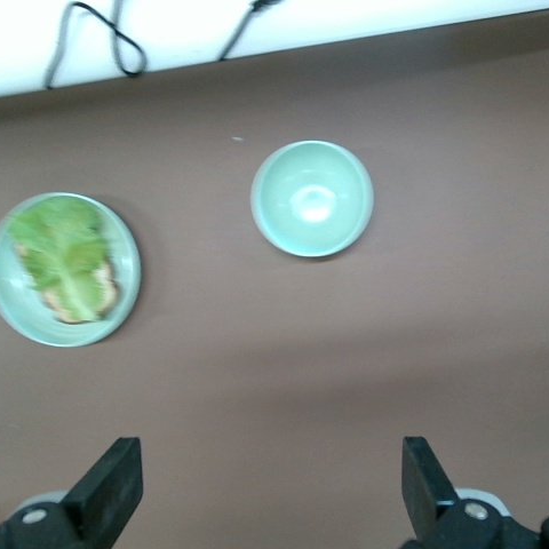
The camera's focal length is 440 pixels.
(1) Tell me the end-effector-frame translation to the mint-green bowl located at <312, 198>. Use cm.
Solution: right: 2.4, up: 12.9, forward: 40.6
